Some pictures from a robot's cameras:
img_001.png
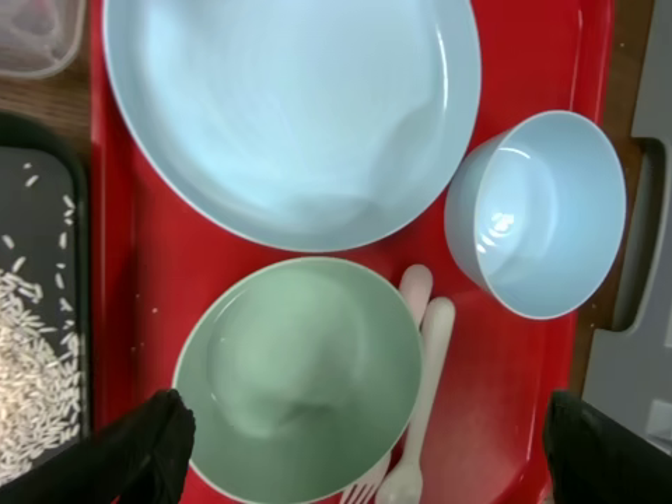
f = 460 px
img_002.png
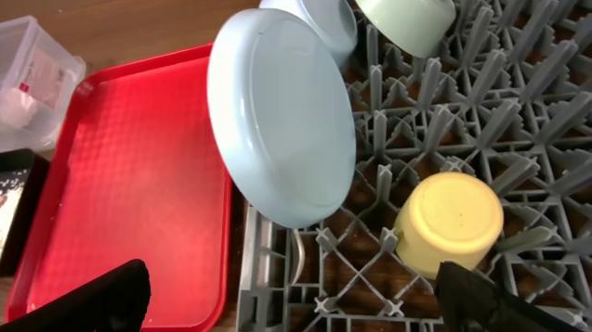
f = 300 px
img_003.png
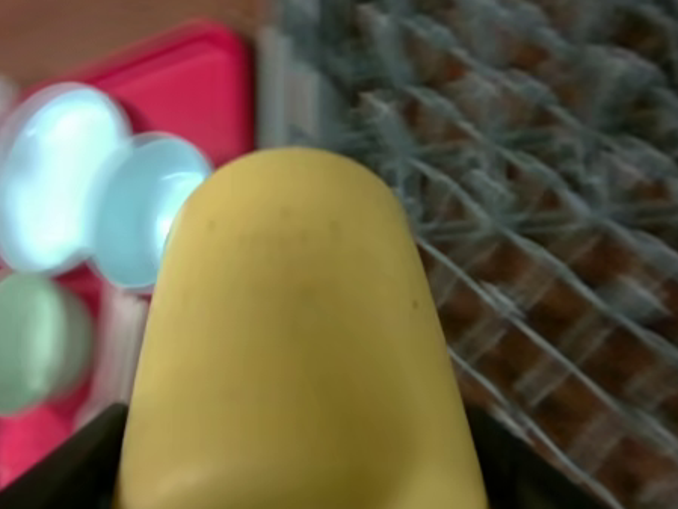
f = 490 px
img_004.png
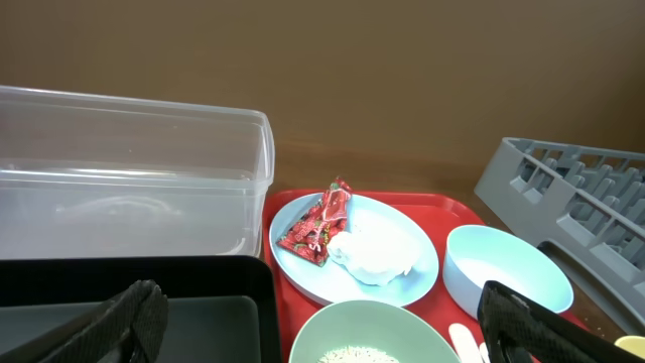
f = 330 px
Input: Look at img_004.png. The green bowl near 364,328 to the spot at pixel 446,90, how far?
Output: 49.3 centimeters
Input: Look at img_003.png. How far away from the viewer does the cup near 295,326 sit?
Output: 7.3 centimeters from the camera.
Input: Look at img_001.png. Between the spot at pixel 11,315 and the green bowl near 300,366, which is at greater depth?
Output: The green bowl near 300,366 lies farther out.
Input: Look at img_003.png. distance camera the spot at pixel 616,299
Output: 28.3 centimeters from the camera.
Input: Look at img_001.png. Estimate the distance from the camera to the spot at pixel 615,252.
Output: I'd say 27.1 centimeters.
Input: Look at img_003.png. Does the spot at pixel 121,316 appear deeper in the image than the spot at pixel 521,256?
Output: Yep
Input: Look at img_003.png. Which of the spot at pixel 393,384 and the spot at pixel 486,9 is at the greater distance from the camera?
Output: Looks like the spot at pixel 486,9.
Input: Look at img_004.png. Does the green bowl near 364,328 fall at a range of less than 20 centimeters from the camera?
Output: Nope
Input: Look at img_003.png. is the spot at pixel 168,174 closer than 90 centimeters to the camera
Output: Yep
